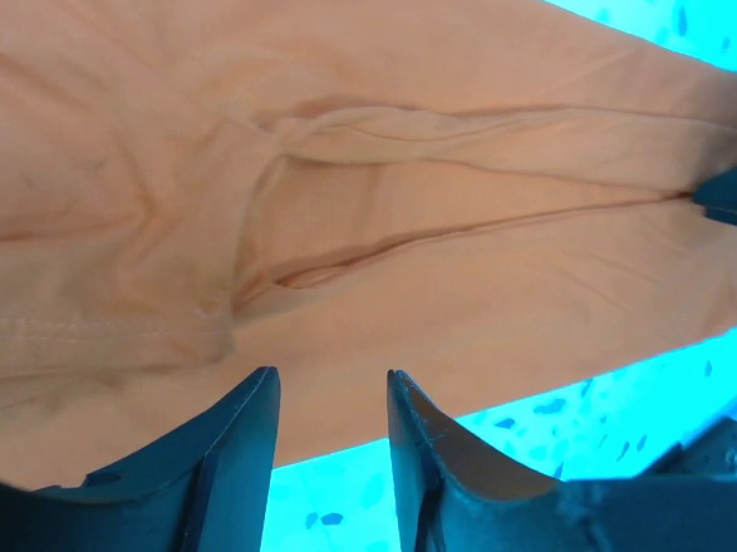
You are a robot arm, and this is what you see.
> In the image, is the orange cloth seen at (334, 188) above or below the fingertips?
Above.
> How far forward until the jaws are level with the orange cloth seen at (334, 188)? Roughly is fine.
Approx. 9cm.
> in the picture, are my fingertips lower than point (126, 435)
No.
